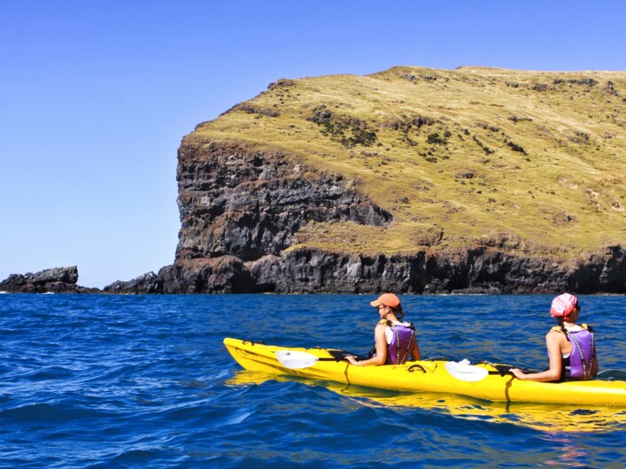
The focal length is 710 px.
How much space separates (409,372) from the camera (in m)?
11.8

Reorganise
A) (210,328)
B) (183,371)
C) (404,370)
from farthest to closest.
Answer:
(210,328) > (183,371) > (404,370)

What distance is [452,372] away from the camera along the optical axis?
11352 mm

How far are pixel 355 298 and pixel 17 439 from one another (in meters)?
45.2

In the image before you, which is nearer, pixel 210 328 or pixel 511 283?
pixel 210 328

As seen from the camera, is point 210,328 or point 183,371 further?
point 210,328

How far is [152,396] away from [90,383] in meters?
1.99

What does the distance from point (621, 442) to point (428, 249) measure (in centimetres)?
6217

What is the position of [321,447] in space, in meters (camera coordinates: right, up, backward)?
(0.11, -2.61, -8.70)

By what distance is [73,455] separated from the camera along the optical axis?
8629 millimetres

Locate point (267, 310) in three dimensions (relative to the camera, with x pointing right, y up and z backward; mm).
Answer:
(-2419, -4078, -38281)

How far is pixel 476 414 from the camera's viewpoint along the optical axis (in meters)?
10.1

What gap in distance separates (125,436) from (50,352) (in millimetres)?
10149

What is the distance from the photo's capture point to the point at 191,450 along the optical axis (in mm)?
8696

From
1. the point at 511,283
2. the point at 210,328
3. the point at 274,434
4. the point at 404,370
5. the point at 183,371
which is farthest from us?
the point at 511,283

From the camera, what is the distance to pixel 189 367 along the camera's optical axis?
51.5 feet

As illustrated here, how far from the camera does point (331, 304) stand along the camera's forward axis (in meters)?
43.1

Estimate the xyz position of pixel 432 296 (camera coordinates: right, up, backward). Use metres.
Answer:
(10.01, -5.23, -58.88)

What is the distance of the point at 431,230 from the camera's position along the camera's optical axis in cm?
7306

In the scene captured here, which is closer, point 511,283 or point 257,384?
point 257,384

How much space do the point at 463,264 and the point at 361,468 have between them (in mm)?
63264

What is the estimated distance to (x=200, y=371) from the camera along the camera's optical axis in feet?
49.7

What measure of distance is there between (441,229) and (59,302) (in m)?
38.3
